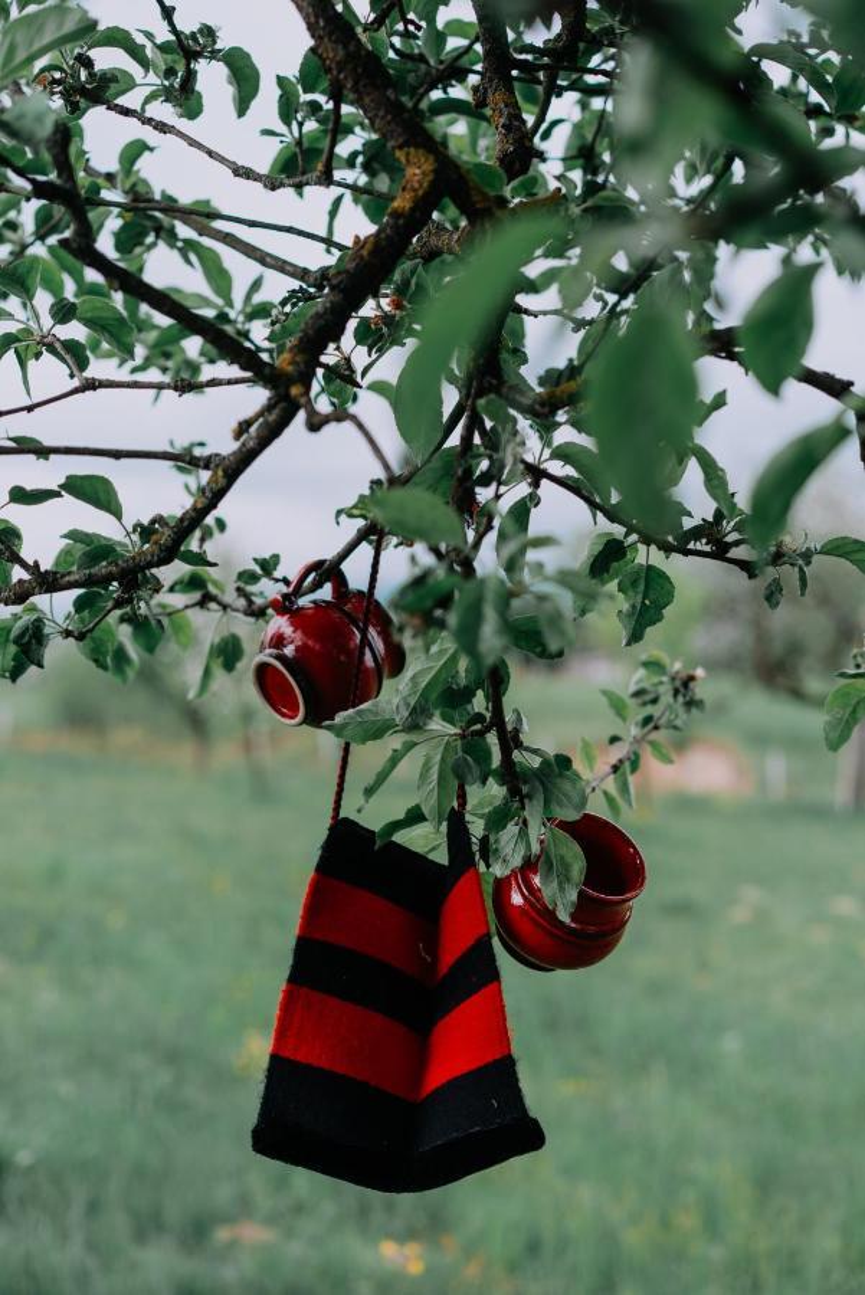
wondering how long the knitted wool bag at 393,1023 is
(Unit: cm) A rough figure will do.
Measured along its longest side, the knitted wool bag at 393,1023 is about 26 centimeters.

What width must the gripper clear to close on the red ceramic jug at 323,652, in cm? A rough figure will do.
Width-wise, the red ceramic jug at 323,652 comes in at 12 centimeters.

